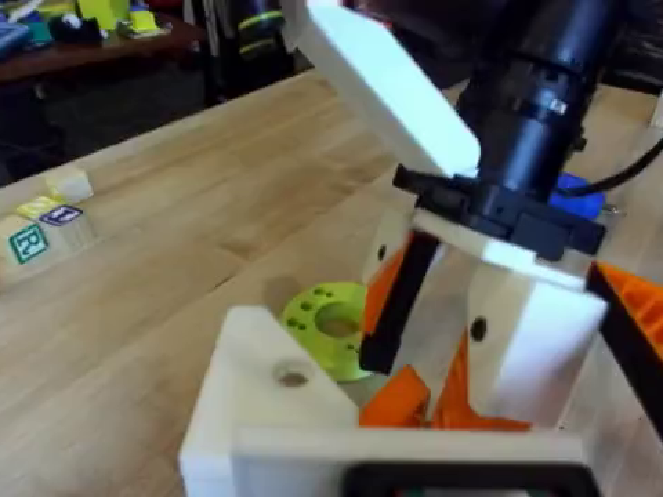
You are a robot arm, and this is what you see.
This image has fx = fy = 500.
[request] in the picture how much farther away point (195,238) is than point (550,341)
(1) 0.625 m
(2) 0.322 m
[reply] (2)
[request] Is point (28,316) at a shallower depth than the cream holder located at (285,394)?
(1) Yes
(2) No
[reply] (2)
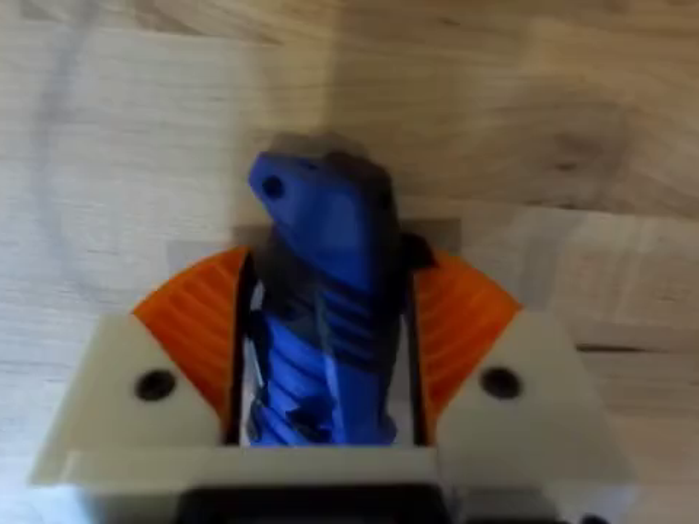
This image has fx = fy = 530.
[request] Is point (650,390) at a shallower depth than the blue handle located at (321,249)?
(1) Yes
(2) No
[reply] (2)
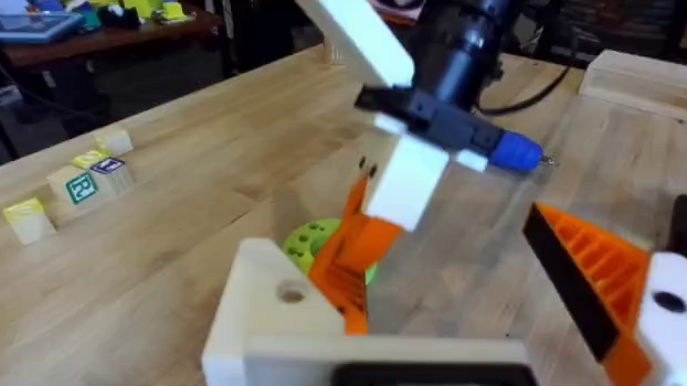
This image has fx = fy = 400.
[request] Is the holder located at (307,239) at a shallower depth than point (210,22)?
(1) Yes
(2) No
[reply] (1)
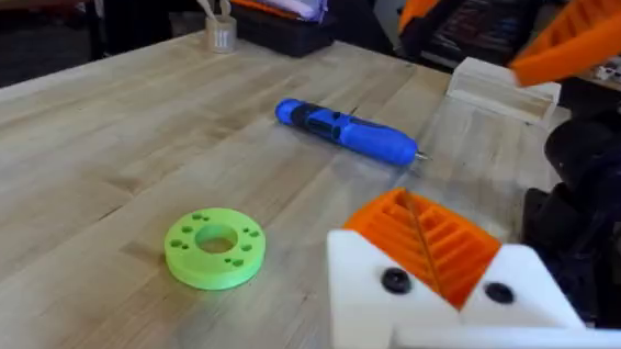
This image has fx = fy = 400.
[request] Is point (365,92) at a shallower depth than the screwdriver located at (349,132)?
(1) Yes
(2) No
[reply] (2)
